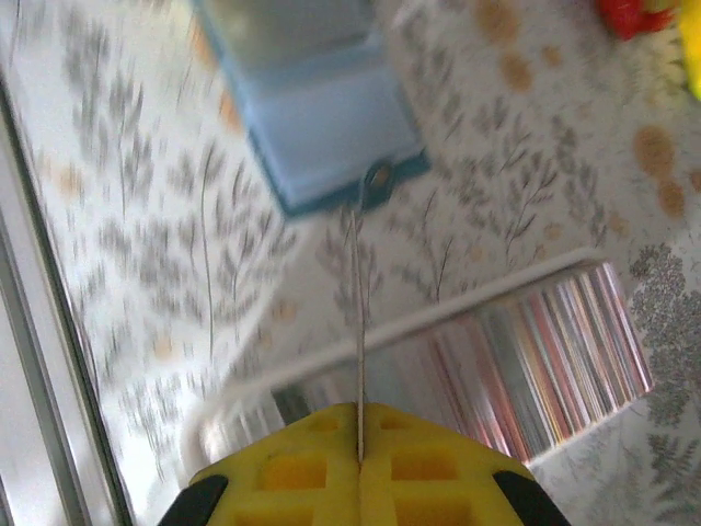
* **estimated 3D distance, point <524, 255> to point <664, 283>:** 0.138 m.
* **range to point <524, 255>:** 0.302 m.
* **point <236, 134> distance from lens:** 0.248 m.
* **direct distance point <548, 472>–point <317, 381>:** 0.203 m.
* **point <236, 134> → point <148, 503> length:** 0.205 m.
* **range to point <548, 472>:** 0.296 m.
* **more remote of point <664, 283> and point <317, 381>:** Point <664, 283>.
